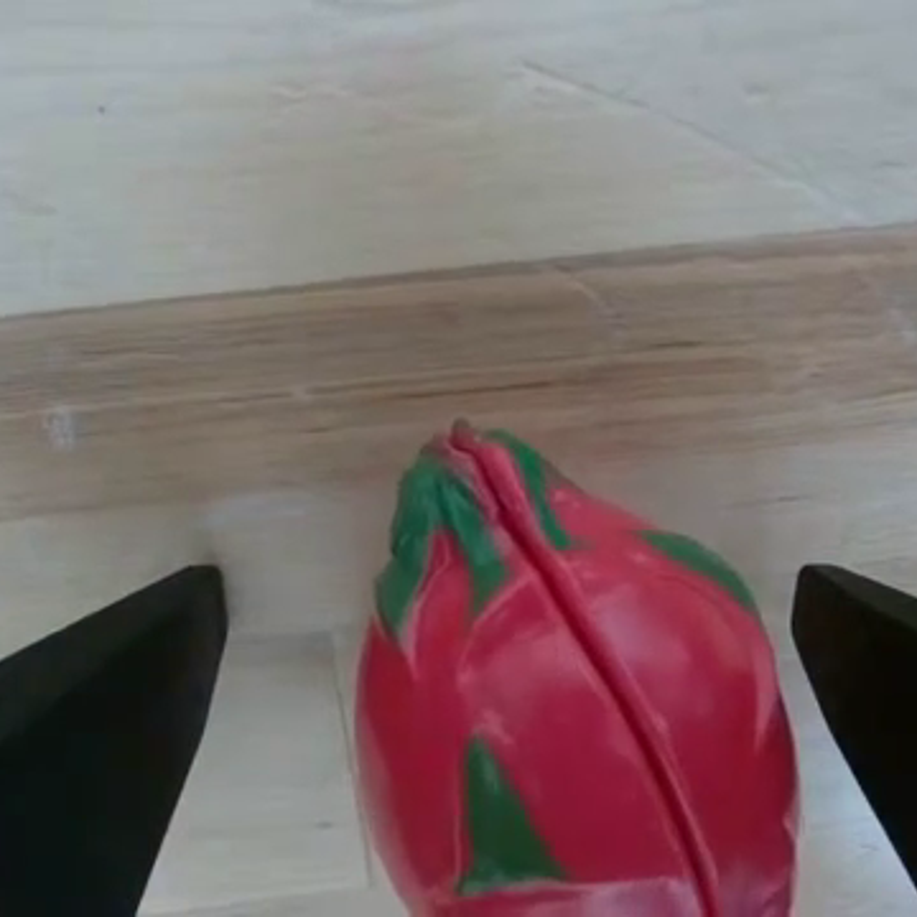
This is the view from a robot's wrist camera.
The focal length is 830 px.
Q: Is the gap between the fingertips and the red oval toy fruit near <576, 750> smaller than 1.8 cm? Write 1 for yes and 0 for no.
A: 0
